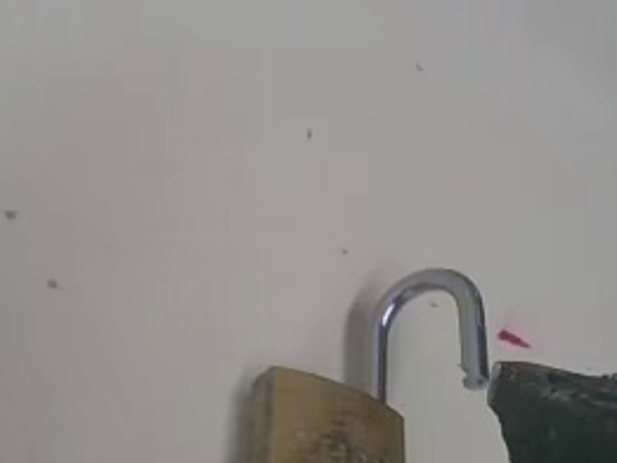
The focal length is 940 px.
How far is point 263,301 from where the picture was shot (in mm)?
154

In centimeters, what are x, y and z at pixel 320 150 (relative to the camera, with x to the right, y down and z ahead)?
(0.2, -1.5, 18.1)

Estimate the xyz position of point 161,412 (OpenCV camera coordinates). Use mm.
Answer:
(-21, 26, 133)

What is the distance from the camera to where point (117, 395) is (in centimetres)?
13.0

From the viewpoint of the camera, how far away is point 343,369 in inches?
6.07

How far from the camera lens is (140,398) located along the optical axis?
132 mm

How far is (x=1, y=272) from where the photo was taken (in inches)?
5.15

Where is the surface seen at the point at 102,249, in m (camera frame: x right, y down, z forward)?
(-0.032, 0.003, 0.143)

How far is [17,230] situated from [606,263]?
127 millimetres

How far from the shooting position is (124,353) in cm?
13.5

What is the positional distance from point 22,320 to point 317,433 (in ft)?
0.147

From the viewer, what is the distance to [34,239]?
137mm

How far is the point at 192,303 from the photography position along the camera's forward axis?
0.481 ft

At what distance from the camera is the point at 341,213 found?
174mm
